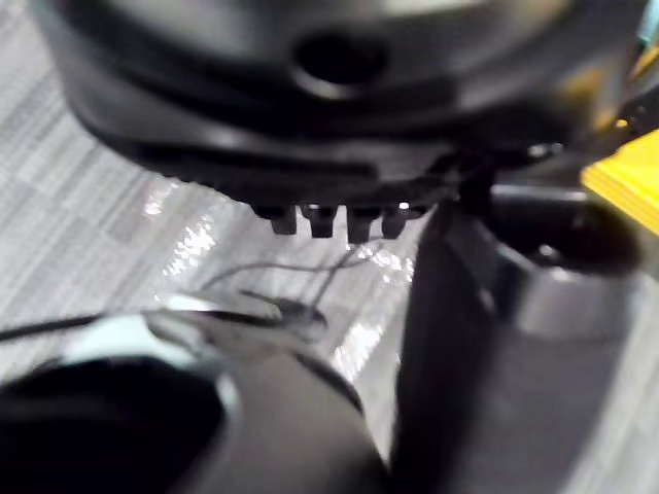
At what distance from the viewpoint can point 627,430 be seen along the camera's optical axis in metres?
0.703

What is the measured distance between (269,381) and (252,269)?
20.55 inches

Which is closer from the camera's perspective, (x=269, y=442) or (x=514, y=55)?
(x=514, y=55)

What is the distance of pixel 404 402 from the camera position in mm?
66

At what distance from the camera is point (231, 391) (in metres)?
0.068

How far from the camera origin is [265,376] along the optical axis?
7.9cm

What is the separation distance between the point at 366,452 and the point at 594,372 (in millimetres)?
61

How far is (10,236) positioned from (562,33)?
81.1 centimetres

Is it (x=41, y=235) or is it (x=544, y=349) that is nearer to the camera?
(x=544, y=349)

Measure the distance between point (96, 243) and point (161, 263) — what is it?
12.0 cm

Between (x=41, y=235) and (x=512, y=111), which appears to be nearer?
(x=512, y=111)

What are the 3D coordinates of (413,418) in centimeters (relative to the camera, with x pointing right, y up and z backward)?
(1.4, -3.1, -6.2)

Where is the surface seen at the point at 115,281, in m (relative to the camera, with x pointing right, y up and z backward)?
(-0.414, -0.034, -0.560)

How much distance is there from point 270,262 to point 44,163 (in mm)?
451

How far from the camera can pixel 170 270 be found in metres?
0.567

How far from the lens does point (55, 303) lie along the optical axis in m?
0.550

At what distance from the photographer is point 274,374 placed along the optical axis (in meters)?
0.083

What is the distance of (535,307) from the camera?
0.043 m

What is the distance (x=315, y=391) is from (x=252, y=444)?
32mm

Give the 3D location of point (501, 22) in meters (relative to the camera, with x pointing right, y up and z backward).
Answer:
(0.017, 0.026, -0.032)

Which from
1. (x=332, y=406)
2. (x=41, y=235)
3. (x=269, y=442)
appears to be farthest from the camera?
(x=41, y=235)

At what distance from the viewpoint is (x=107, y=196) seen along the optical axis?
1.833 ft

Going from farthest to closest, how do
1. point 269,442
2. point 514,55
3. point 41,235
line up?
point 41,235
point 269,442
point 514,55
